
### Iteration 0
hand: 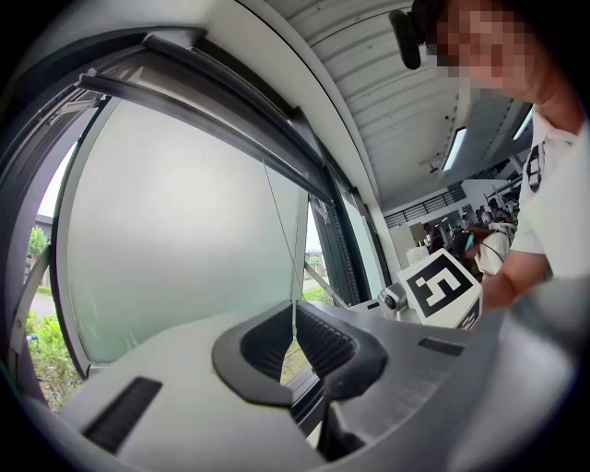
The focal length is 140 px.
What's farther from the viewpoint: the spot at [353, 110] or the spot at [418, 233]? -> the spot at [418, 233]
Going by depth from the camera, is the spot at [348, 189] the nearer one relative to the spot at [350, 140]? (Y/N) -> N
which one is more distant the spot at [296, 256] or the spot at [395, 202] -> the spot at [395, 202]
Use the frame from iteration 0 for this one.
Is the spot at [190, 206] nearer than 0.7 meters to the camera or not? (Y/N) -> Y

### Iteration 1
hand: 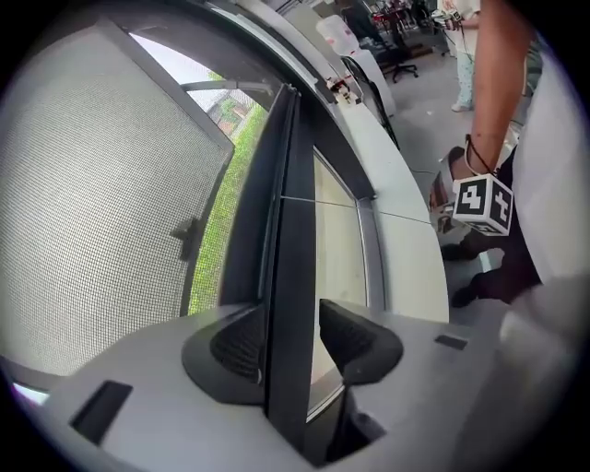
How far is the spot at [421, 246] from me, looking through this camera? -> ~0.52 meters
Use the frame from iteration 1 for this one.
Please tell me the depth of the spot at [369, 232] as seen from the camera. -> ~0.69 meters
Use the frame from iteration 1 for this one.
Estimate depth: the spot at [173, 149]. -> ~0.29 meters
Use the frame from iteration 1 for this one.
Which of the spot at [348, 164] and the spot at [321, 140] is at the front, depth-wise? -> the spot at [321, 140]
